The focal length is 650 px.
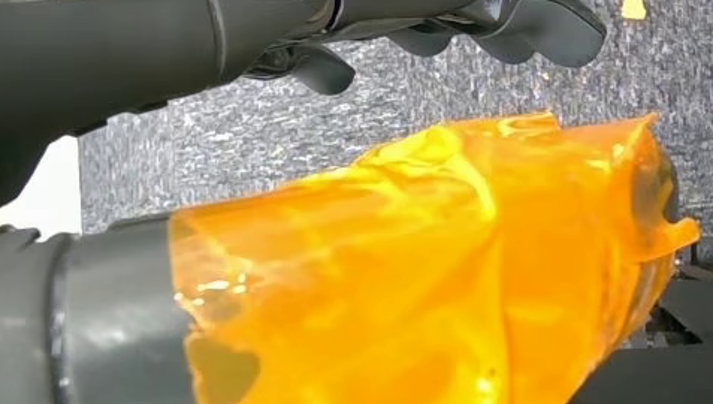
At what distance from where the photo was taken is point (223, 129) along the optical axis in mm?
764

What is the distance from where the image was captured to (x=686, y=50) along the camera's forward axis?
0.441 m

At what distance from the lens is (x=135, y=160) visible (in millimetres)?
882

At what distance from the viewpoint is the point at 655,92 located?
0.456 m

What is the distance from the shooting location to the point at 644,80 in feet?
1.510

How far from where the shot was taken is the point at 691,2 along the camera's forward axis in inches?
17.22

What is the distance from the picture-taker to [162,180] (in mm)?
846

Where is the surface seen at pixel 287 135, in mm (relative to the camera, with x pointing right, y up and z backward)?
(-71, 71, -696)

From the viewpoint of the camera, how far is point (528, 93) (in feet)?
1.691

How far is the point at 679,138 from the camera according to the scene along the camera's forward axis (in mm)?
447
